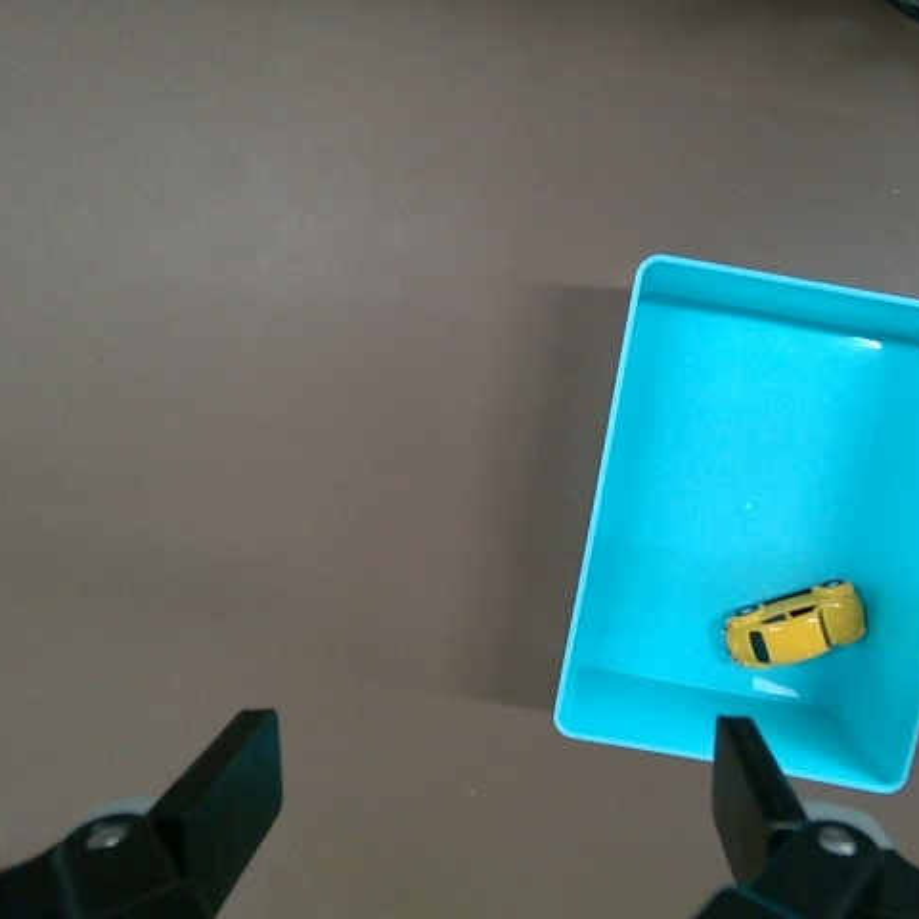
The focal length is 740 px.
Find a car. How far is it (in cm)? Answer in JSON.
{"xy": [795, 625], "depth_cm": 54.5}
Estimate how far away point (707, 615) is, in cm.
58.8
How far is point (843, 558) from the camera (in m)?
0.58
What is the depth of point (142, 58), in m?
0.55
